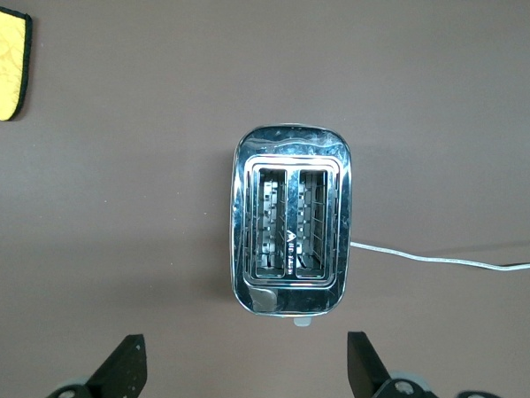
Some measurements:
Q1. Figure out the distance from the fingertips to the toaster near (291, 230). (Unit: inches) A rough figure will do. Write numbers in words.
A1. eleven inches

